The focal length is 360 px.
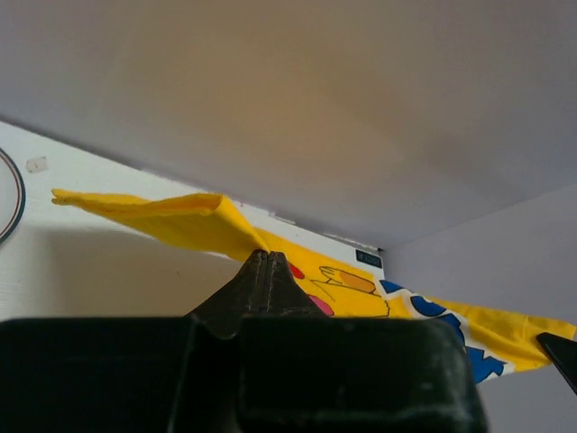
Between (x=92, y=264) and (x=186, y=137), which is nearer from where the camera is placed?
(x=92, y=264)

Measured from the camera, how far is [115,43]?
1.343 feet

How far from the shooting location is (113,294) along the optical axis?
1.690 feet

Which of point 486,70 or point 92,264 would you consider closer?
point 486,70

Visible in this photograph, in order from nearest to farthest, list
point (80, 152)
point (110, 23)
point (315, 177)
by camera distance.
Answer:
1. point (110, 23)
2. point (80, 152)
3. point (315, 177)

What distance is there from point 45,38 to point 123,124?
0.487 feet

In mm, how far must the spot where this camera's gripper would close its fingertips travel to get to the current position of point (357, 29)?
358

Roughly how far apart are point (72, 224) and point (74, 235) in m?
0.018

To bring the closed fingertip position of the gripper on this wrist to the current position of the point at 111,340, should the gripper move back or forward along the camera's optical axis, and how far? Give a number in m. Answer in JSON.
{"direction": "back", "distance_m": 0.116}

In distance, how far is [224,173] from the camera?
0.657m

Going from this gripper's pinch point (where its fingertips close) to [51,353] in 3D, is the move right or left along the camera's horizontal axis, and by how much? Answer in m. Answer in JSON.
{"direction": "left", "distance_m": 0.016}

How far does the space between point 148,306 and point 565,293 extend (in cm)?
78.1

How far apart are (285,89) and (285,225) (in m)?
0.368

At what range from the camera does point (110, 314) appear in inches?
19.85

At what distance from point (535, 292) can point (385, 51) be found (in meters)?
0.615

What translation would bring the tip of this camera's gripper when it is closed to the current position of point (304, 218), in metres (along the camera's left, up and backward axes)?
(-0.058, 0.019, -0.684)

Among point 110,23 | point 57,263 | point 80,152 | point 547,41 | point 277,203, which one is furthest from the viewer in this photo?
point 277,203

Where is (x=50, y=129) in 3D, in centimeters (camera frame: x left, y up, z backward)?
(35.4, 13.8, -53.4)

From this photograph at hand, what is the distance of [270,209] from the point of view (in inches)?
31.09

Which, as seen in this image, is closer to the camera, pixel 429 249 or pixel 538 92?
pixel 538 92

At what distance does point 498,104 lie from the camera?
51.7 centimetres

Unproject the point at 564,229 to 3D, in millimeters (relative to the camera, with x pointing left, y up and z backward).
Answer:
(-581, -20, -717)

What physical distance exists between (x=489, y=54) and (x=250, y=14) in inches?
11.80

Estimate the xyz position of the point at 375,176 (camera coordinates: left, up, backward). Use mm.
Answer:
(-181, 84, -685)

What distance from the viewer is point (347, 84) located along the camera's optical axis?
0.476 meters

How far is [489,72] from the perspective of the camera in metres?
0.464

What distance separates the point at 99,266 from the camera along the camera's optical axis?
0.517 m
